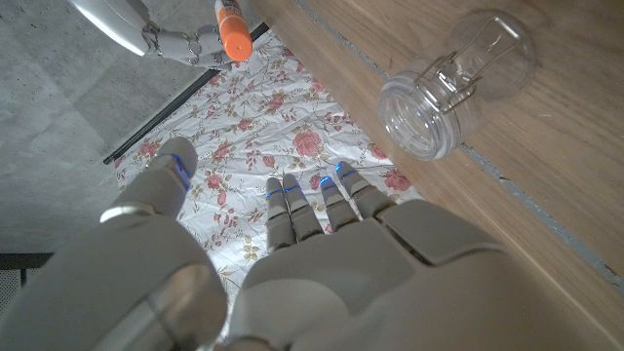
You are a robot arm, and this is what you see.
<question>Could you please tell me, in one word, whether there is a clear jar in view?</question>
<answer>Yes</answer>
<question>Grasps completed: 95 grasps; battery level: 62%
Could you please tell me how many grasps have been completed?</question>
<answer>95 grasps</answer>
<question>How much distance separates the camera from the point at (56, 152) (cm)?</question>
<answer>86.1</answer>
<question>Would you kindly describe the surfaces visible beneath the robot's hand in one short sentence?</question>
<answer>There is a white cloth with a red floral pattern beside a wooden surface.</answer>
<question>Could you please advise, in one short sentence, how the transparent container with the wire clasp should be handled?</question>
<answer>Please grip it gently but securely around its body, as it could be breakable and might roll.</answer>
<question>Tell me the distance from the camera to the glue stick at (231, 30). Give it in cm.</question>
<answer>19.5</answer>
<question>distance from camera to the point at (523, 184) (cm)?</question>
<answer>23.7</answer>
